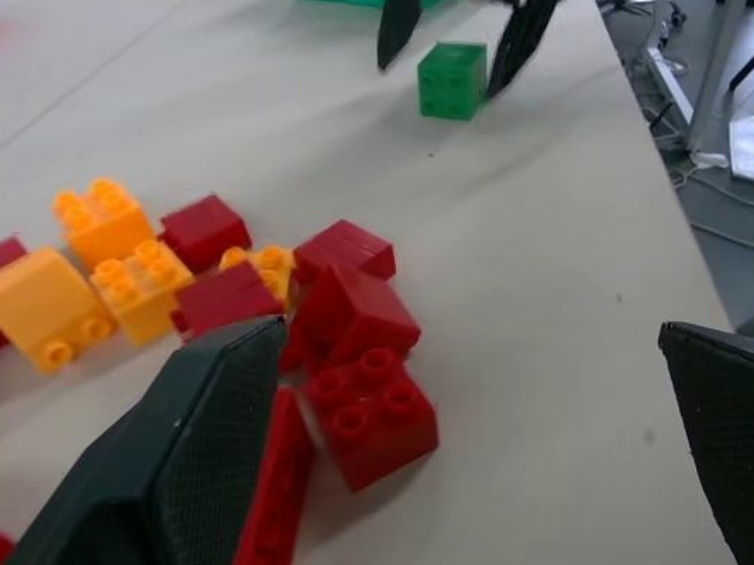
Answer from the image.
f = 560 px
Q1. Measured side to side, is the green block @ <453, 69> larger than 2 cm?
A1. yep

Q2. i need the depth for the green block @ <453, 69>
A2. It's roughly 29.9 cm from the lens.

